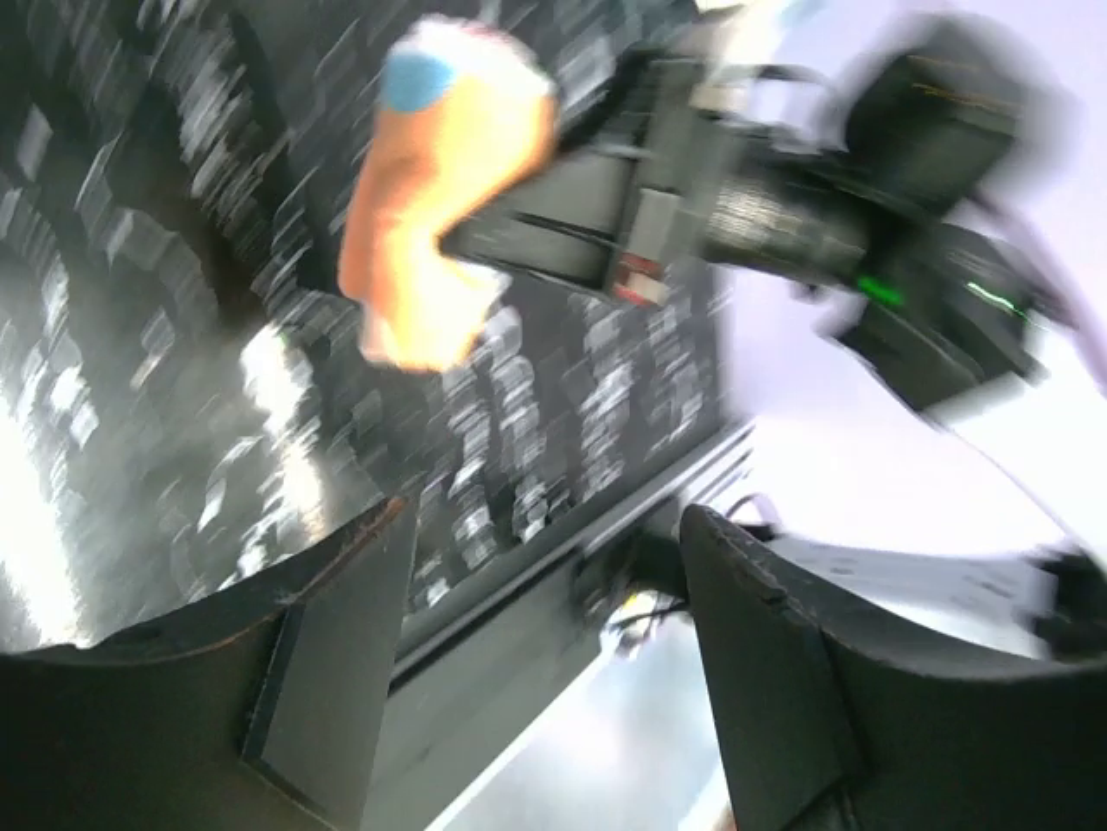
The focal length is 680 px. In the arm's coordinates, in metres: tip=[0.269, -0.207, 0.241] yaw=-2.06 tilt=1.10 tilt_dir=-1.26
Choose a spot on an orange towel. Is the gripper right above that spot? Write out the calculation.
Orange towel: pixel (467, 108)
Spot straight below the gripper: (112, 407)
Gap right in the picture ≈ 0.076 m
Gap up in the picture ≈ 0.114 m
Picture right, in the arm's axes = (cos(yaw), sin(yaw)) = (cos(-2.06), sin(-2.06)) = (-0.470, -0.883)
Picture up, in the arm's axes = (-sin(yaw), cos(yaw)) = (0.883, -0.470)
Move = gap right × picture right + gap up × picture up = 0.076 × (-0.470, -0.883) + 0.114 × (0.883, -0.470) = (0.065, -0.121) m
Goal = tip + move = (0.269, -0.207) + (0.065, -0.121) = (0.334, -0.328) m
Distance to move = √(0.065² + (-0.121)²) = 0.137 m
Lined up (within 0.02 m)? 0.137 ≥ 0.02, so no
